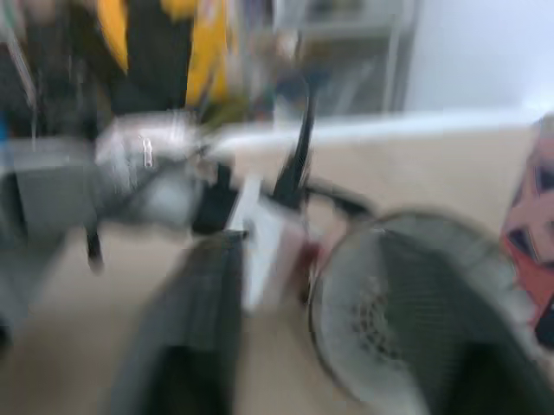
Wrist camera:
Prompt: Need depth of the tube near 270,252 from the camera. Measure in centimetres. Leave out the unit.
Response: 17.0

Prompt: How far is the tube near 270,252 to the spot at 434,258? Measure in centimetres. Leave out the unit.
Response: 10.3

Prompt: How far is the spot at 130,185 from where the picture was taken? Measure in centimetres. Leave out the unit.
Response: 21.5

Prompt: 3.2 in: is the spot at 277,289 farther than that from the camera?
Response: Yep

